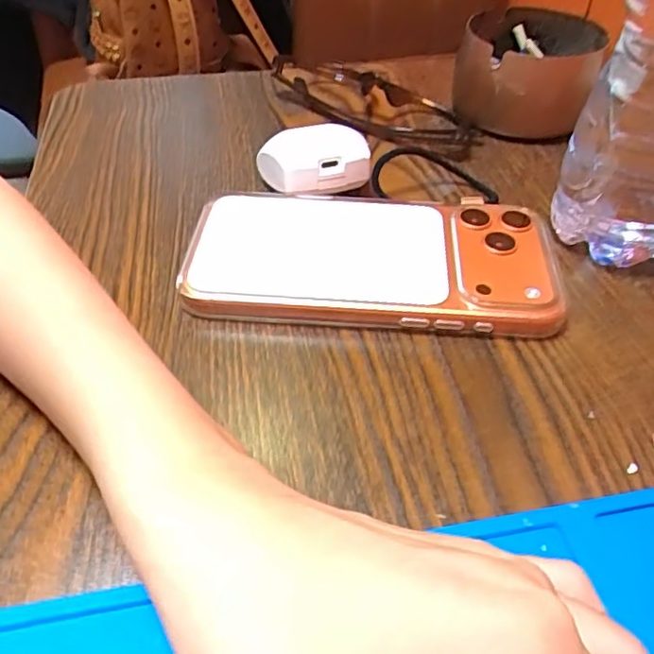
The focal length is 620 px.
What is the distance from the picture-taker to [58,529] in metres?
0.199

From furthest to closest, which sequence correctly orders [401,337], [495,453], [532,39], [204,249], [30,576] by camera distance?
1. [532,39]
2. [204,249]
3. [401,337]
4. [495,453]
5. [30,576]

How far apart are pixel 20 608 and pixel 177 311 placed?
0.128m

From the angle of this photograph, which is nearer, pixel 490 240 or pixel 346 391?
pixel 346 391

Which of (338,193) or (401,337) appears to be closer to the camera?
(401,337)

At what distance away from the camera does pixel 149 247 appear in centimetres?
30.3

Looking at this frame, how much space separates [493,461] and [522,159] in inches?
8.33

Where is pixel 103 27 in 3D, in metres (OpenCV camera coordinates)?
(-0.358, -0.479, 0.999)

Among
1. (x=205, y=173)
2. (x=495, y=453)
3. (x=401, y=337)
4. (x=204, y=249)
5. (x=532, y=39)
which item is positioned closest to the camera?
(x=495, y=453)

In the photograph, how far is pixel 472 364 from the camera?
250 millimetres

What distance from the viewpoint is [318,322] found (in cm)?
26.3

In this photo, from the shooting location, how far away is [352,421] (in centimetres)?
22.9

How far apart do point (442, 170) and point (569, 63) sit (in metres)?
0.095

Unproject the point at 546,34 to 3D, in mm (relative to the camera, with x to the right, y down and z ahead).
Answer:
(144, -191, 408)

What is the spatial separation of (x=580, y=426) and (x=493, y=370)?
1.50 inches

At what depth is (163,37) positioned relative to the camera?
1.000 meters

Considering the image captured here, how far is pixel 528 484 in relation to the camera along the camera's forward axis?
0.212m

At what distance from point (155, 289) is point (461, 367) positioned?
137 mm

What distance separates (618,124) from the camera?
266 millimetres

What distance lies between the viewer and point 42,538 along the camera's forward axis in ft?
0.644

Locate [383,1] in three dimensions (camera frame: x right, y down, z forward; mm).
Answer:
(107, -617, 1182)

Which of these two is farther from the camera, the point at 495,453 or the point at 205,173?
the point at 205,173

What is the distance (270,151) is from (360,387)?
0.147 meters
